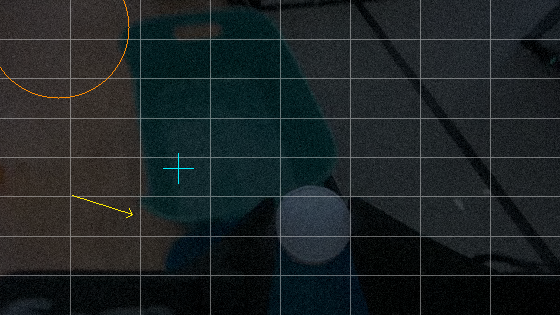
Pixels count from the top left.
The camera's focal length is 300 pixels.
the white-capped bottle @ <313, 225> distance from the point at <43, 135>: 309 mm
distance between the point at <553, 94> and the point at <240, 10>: 2226 mm
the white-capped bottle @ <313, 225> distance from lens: 98 mm
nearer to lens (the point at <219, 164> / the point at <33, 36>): the point at <219, 164>
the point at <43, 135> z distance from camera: 286 mm
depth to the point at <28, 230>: 242 mm
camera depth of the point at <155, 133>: 281 mm
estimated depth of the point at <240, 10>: 291 mm
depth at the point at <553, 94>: 1745 mm
